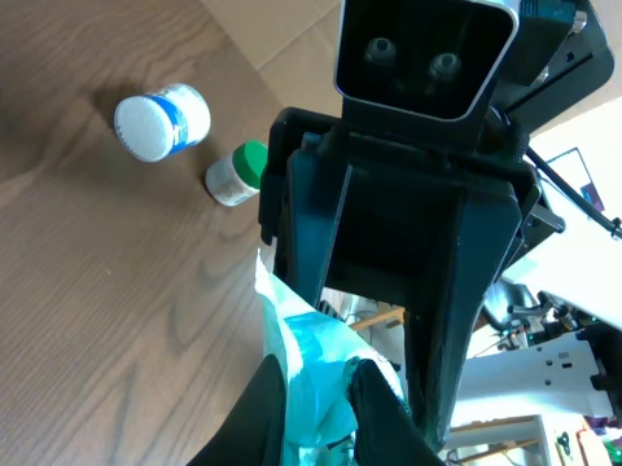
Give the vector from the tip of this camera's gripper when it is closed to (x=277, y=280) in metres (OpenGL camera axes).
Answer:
(-0.009, 0.023, -0.001)

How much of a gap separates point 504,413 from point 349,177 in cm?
36.0

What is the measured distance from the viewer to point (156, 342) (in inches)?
17.57

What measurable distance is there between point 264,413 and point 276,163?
113mm

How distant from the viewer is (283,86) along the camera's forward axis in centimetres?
84.2

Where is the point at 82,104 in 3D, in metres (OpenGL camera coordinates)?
(-0.263, 0.148, -0.489)

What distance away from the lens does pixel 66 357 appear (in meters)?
0.372

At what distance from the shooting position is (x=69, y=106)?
1.557ft

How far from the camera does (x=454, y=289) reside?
0.403 feet

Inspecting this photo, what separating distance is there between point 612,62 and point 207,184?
0.501 metres

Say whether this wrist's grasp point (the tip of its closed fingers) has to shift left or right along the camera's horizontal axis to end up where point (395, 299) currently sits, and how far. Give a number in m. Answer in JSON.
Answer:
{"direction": "right", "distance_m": 0.033}

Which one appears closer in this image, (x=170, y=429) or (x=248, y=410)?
(x=248, y=410)

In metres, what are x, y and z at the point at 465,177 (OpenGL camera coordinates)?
(0.054, 0.019, -0.144)

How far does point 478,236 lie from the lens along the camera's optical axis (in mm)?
130

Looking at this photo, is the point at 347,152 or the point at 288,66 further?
the point at 288,66

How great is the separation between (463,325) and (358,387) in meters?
0.052

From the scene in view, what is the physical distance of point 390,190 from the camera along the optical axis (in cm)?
14.6

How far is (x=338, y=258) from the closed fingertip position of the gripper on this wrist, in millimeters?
77

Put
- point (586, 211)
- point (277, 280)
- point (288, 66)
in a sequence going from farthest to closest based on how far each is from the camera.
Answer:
point (288, 66), point (586, 211), point (277, 280)

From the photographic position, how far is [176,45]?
0.674 metres

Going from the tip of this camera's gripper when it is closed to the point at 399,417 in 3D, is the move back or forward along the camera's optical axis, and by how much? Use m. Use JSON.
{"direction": "back", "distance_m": 0.028}

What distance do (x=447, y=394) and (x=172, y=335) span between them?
40.5cm

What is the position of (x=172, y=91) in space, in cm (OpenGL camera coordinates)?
(-16.5, 17.0, -50.9)

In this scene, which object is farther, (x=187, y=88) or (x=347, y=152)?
(x=187, y=88)

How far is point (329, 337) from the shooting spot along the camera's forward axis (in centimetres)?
9.3

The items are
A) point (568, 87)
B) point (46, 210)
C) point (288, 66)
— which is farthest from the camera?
point (288, 66)

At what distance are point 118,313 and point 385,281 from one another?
0.344 metres
